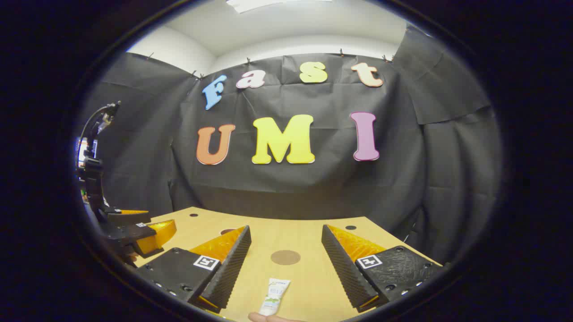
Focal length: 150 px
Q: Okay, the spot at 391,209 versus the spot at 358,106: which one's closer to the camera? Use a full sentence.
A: Looking at the spot at 391,209 and the spot at 358,106, what sits nearer the lens is the spot at 391,209.
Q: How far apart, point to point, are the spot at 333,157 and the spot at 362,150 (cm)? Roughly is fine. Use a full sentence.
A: Between the spot at 333,157 and the spot at 362,150, the distance is 17 centimetres.
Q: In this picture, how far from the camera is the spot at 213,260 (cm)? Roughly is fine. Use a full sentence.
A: The picture puts the spot at 213,260 at a depth of 6 centimetres.
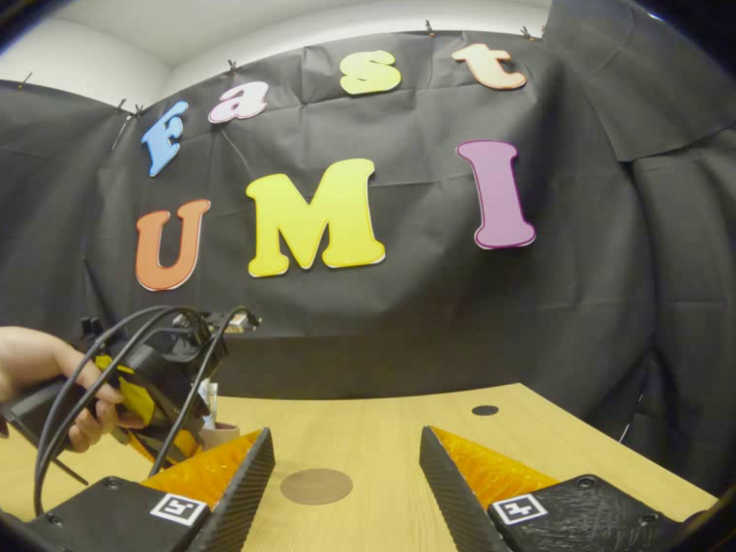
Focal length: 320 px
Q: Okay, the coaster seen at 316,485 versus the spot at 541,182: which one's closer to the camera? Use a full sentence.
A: Looking at the coaster seen at 316,485 and the spot at 541,182, what sits nearer the lens is the coaster seen at 316,485.
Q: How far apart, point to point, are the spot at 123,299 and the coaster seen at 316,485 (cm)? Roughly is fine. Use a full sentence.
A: Between the spot at 123,299 and the coaster seen at 316,485, the distance is 95 centimetres.
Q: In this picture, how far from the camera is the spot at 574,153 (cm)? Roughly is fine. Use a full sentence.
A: The picture puts the spot at 574,153 at a depth of 64 centimetres.
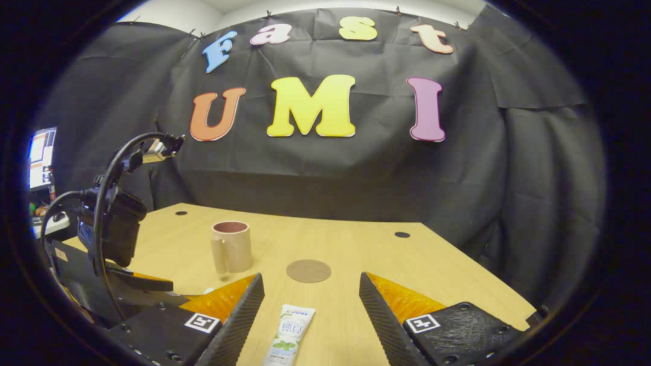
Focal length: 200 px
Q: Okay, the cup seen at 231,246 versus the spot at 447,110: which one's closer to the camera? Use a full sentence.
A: Looking at the cup seen at 231,246 and the spot at 447,110, what sits nearer the lens is the cup seen at 231,246.
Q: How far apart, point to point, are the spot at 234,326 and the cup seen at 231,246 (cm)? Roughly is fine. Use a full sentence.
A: Between the spot at 234,326 and the cup seen at 231,246, the distance is 29 centimetres.
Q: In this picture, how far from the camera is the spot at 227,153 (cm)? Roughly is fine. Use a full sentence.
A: The picture puts the spot at 227,153 at a depth of 78 centimetres.
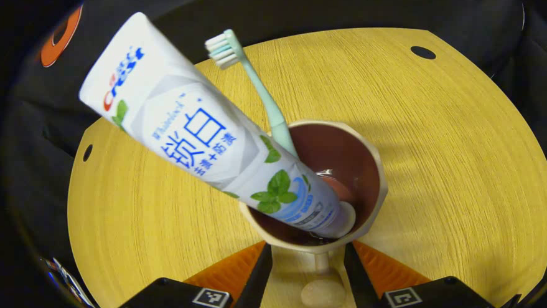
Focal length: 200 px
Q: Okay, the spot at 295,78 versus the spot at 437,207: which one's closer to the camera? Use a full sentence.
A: Looking at the spot at 295,78 and the spot at 437,207, what sits nearer the lens is the spot at 437,207.
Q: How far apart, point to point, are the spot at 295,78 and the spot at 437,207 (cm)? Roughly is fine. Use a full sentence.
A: Between the spot at 295,78 and the spot at 437,207, the distance is 27 centimetres.
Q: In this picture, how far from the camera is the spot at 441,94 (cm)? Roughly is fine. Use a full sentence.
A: The picture puts the spot at 441,94 at a depth of 21 centimetres.
